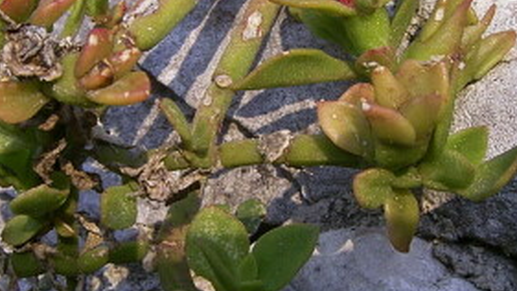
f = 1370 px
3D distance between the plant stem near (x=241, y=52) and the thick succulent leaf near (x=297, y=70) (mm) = 14
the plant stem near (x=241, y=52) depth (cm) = 25.8
